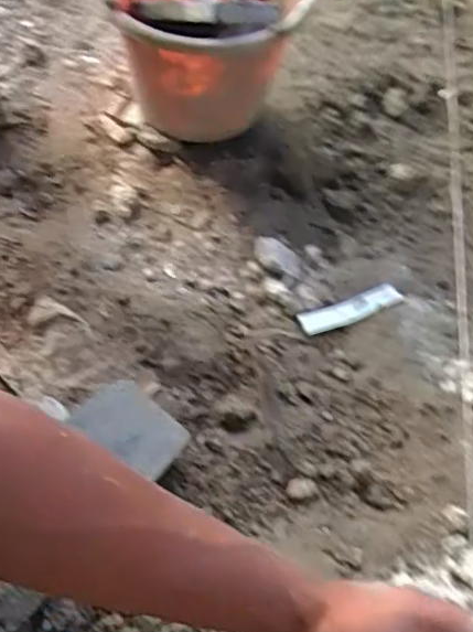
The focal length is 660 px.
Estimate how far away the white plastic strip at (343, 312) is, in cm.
70.7
